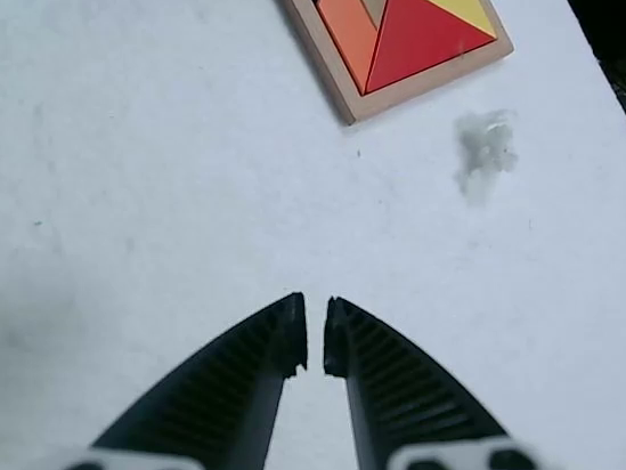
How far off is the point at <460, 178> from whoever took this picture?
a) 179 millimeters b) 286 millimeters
b
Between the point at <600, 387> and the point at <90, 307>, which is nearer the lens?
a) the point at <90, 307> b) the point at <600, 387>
a
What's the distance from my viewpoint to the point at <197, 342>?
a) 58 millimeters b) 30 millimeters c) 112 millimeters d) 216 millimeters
d
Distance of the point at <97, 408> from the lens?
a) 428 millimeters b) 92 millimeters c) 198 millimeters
c
